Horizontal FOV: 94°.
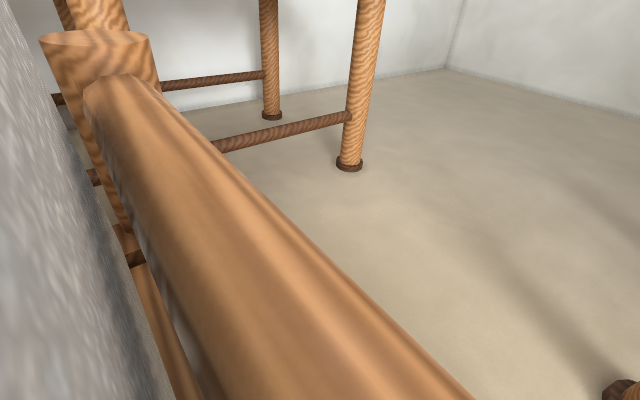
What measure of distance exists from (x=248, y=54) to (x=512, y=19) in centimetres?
247.3

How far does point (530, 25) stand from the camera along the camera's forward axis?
2656 millimetres

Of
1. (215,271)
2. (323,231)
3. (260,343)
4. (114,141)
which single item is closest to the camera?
(260,343)

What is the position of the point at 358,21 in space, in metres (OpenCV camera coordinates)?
(0.138, -0.640, 1.073)

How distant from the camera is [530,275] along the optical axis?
96.0 cm

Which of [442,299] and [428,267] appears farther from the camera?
[428,267]

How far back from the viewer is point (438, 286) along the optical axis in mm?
902

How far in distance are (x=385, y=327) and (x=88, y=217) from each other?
0.17 m

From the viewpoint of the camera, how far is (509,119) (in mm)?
2136

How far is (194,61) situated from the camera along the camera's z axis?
69.64 inches

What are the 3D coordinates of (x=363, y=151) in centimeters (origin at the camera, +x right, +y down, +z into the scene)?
(23.1, -25.7, 158.8)

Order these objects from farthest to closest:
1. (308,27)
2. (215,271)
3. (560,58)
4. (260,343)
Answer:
(560,58), (308,27), (215,271), (260,343)

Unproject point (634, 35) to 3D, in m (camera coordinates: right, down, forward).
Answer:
(2.315, -1.211, 2.202)

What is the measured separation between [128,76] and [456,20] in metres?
3.64

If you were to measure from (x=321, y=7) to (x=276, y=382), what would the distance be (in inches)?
96.28

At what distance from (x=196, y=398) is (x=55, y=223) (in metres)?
0.31

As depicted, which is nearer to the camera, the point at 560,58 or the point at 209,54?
the point at 209,54

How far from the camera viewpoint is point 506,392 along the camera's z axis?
67.4cm

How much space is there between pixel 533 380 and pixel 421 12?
9.762ft

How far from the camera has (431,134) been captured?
1829 millimetres

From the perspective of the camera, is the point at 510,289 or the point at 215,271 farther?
the point at 510,289

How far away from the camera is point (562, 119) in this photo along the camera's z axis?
2.21 metres

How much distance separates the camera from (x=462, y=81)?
2934 millimetres
